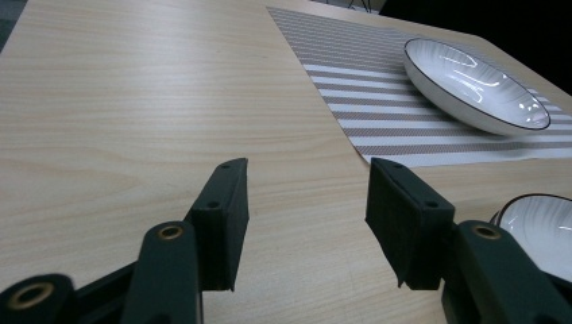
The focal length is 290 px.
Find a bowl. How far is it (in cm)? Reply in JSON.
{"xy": [472, 81], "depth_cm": 40.8}
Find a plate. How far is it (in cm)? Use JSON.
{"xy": [538, 228], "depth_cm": 19.1}
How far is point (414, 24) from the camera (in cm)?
57.3
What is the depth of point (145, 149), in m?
0.180
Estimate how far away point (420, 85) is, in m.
0.324
